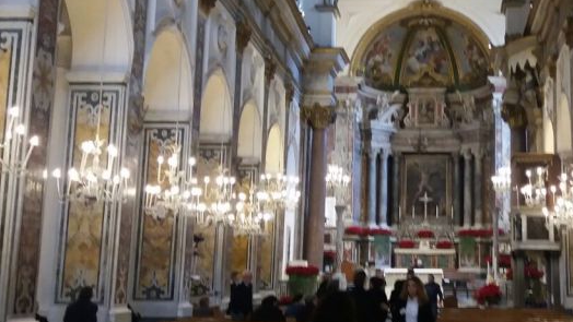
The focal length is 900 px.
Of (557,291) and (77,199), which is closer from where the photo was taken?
(77,199)

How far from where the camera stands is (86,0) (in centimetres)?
1253

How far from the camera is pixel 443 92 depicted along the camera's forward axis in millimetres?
35893

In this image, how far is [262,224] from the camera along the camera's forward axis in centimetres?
2098

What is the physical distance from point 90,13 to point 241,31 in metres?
6.13

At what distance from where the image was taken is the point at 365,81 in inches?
1420

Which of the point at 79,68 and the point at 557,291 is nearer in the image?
the point at 79,68

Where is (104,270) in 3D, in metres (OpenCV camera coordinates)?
(-2.39, 1.44, 12.36)

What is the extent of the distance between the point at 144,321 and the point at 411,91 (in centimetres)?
2354

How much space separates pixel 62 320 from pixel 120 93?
3067 mm

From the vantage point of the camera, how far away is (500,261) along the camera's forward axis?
26.7 meters

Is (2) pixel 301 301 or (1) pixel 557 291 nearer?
(2) pixel 301 301

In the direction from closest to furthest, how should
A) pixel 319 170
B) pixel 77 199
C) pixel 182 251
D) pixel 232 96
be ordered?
pixel 77 199 → pixel 182 251 → pixel 232 96 → pixel 319 170

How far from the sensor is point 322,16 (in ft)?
89.0

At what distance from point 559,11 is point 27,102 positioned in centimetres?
1347

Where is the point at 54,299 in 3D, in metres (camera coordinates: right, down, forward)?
(-2.98, 1.79, 12.18)

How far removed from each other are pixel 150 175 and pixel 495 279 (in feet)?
53.8

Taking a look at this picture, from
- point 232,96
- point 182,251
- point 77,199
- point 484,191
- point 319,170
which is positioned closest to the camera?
point 77,199

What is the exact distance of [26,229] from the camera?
985 centimetres

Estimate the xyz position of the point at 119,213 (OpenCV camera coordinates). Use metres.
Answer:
(-2.24, 0.70, 12.61)

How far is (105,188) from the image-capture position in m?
11.8

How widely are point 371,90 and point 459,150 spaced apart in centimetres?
429

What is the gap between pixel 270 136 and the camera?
916 inches
